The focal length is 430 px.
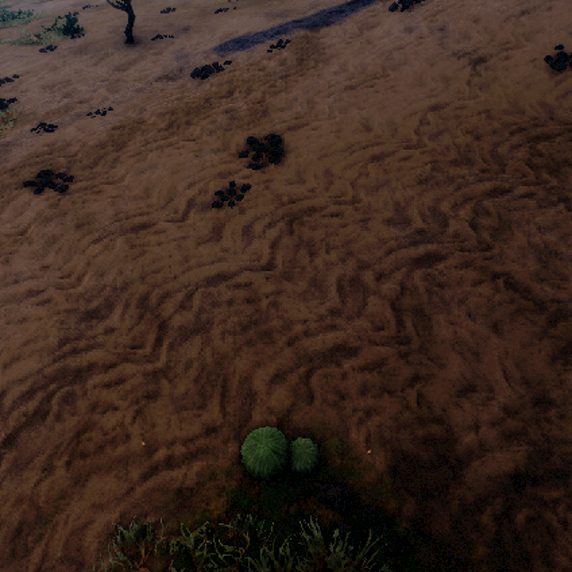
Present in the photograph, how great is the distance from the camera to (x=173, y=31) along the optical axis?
1203 centimetres

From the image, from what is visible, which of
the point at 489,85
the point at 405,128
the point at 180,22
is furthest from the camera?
the point at 180,22

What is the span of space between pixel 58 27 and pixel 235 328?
1687cm

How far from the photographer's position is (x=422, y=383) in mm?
3199

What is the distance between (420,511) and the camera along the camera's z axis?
2611 millimetres

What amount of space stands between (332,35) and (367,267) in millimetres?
6519

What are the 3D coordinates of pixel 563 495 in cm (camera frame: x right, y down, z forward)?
(150, 114, 263)

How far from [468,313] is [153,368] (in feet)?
8.36

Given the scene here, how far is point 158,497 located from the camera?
271 cm

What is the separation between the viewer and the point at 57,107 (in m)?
8.04

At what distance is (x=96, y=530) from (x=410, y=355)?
2.38 meters

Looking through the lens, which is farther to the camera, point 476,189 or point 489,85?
point 489,85

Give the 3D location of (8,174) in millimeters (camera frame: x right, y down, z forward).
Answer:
(-4172, -1674, 6000)

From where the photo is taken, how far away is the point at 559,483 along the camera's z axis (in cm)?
270

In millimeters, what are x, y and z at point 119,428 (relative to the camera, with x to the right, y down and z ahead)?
(-1189, 999, 3031)

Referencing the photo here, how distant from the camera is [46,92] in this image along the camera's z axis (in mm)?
8946

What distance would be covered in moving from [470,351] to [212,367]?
6.32ft

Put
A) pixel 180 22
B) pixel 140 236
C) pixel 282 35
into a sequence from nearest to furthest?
pixel 140 236 < pixel 282 35 < pixel 180 22

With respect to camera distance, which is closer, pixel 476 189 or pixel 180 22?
pixel 476 189

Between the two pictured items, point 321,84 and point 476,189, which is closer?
point 476,189

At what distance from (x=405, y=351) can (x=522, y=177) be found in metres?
2.91

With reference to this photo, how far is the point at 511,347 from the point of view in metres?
3.34

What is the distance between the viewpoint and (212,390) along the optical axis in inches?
127
